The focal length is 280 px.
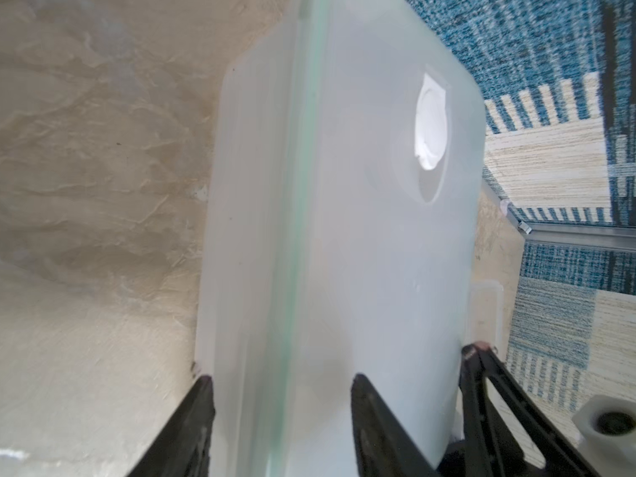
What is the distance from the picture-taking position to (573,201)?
49.3 centimetres

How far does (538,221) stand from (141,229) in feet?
2.315

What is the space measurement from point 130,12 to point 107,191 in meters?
0.066

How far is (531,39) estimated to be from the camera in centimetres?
23.6

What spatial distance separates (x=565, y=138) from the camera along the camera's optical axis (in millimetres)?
348

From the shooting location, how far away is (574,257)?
1.929 feet

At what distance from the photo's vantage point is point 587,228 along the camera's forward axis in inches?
22.71

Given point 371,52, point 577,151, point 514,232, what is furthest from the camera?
point 514,232

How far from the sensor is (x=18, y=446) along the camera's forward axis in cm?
8.7

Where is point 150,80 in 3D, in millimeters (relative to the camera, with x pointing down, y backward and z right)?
(-60, -105, -68)

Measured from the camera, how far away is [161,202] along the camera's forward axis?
113 mm

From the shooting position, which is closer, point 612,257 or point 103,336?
point 103,336

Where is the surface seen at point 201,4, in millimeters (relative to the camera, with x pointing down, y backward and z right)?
(-97, -116, -52)

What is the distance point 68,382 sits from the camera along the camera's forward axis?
9.5 centimetres

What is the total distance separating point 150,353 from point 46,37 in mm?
116

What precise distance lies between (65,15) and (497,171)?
50.1cm

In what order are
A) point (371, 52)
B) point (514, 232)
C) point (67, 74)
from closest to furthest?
point (67, 74) < point (371, 52) < point (514, 232)

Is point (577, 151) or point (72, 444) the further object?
point (577, 151)

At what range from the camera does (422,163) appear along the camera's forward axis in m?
0.163

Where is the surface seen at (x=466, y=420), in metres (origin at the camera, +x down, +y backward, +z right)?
(0.083, -0.151, 0.071)

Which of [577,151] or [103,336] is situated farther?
[577,151]

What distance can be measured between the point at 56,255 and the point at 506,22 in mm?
309

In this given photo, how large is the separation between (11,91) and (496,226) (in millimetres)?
534
